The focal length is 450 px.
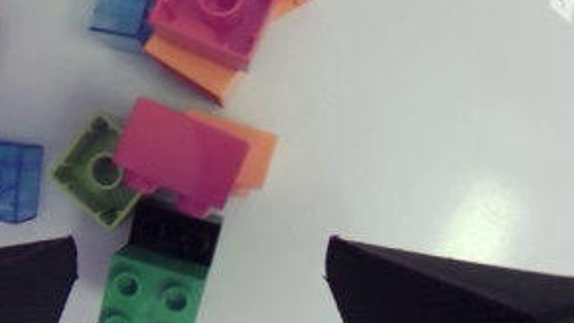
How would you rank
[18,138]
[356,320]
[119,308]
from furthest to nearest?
[18,138] > [119,308] > [356,320]

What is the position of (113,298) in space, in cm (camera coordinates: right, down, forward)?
(-5.5, 4.6, 13.4)

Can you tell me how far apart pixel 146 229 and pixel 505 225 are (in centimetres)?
15.4

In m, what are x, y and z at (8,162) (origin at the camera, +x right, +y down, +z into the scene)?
(-0.105, 0.002, 0.147)

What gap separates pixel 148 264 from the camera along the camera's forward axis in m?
0.136

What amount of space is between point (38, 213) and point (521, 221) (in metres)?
0.214

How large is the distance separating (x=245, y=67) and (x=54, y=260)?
0.249 feet

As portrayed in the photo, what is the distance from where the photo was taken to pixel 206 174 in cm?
11.2

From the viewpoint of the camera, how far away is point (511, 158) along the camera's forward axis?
187 mm

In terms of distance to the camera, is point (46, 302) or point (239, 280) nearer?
point (46, 302)

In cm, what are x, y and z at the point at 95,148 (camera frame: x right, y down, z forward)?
(-7.1, -0.4, 15.8)

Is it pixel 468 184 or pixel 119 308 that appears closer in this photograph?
pixel 119 308

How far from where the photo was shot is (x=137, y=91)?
0.559 ft

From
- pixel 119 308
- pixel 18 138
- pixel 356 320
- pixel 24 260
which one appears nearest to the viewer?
pixel 24 260

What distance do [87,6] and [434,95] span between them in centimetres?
15.2

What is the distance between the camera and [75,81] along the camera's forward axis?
0.168 m

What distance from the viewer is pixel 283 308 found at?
17.8 centimetres

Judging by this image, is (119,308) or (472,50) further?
(472,50)

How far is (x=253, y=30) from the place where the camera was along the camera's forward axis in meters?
0.126

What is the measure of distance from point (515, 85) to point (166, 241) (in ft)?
0.540

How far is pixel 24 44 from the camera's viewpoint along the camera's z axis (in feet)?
0.541

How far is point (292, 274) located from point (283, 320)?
0.066 ft

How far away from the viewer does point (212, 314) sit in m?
0.175
